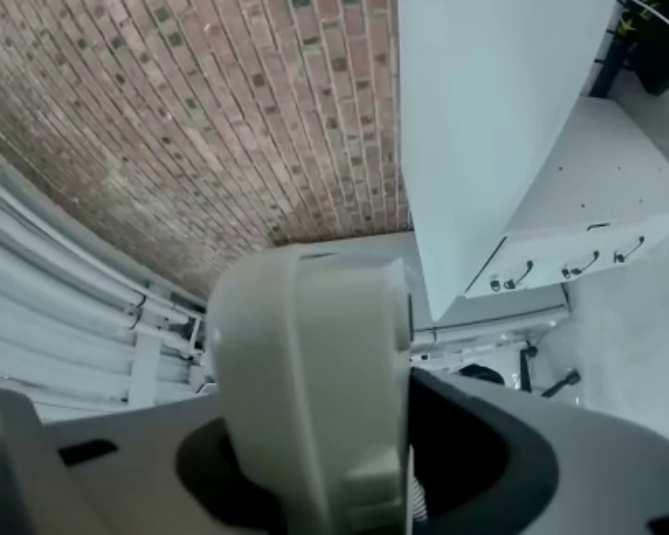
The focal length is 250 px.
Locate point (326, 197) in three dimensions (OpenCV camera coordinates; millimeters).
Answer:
(-39, -305, 1062)

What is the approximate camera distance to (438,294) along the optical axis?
1.803 feet

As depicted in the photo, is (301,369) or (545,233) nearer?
(301,369)

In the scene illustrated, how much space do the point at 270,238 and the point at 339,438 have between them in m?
1.336

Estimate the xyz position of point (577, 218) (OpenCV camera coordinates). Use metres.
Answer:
(0.426, -0.082, 0.316)

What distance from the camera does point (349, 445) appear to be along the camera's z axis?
6.6cm

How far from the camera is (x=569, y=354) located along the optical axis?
86.0 cm

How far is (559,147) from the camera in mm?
383

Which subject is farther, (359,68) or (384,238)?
(384,238)

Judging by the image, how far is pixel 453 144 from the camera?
1.034 feet

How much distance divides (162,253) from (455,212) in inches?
66.49

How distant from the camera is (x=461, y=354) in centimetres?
136.5

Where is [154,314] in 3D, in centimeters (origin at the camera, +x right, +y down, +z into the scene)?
(-137.2, 36.5, 171.5)

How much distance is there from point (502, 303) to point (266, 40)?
1241 mm

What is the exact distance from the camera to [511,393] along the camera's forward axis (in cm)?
7.0

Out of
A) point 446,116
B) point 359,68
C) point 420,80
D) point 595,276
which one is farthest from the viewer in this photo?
point 595,276

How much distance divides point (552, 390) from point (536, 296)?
1.624 feet

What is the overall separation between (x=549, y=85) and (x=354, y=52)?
2.058 ft

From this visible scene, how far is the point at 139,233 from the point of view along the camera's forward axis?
4.106 feet

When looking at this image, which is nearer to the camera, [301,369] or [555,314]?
[301,369]

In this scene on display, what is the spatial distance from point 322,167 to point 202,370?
7.324ft

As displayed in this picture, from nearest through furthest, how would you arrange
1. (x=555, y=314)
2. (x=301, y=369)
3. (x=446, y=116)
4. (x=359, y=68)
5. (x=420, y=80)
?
(x=301, y=369) → (x=446, y=116) → (x=420, y=80) → (x=359, y=68) → (x=555, y=314)

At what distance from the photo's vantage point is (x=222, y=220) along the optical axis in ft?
3.896
